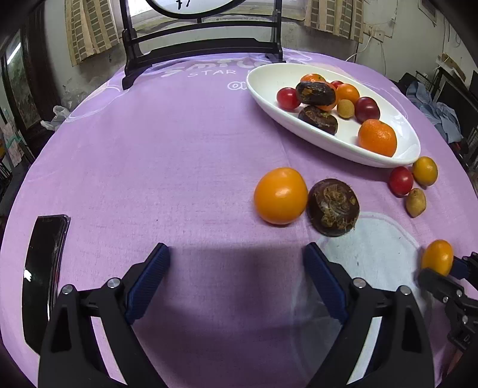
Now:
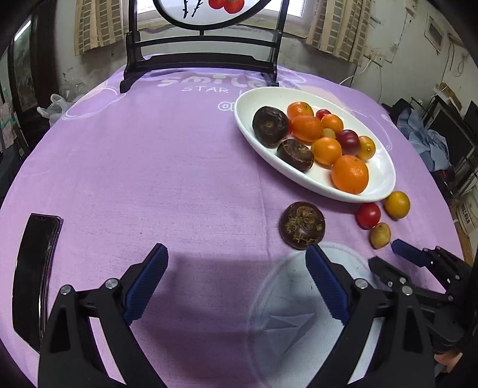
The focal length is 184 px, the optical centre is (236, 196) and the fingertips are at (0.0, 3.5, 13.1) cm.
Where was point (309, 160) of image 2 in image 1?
[335, 124]
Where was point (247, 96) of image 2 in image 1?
[257, 72]
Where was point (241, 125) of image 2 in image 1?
[258, 95]
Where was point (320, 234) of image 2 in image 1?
[355, 207]
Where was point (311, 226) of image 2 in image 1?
[342, 203]
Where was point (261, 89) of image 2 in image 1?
[271, 66]
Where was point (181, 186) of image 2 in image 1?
[200, 164]
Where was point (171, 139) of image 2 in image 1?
[182, 121]
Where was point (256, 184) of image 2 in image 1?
[283, 156]
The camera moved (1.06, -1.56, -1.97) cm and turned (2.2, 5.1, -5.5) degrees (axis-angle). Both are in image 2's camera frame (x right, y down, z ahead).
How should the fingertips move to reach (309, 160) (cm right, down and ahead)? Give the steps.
Match in image 1: (335, 124)
Lens distortion: too large to triangulate
Estimated depth ~ 18.3 cm
Right of the camera ~ 7.9 cm
Down from the camera ~ -3.9 cm
Offset = (right, down, depth) - fingertips = (7.9, -3.9, 18.3) - (0.0, 3.5, 13.1) = (7.9, -7.4, 5.2) cm
Between the fingers? no
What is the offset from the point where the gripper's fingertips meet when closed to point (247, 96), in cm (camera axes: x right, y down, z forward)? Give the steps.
Match in image 1: (257, 72)
Lens distortion: too large to triangulate
Estimated depth ~ 24.6 cm
Right of the camera ~ 1.6 cm
Down from the camera ~ -15.0 cm
Offset = (right, down, depth) - fingertips = (1.6, -15.0, 24.6) - (0.0, 3.5, 13.1) = (1.6, -18.5, 11.5) cm
Between the fingers? no
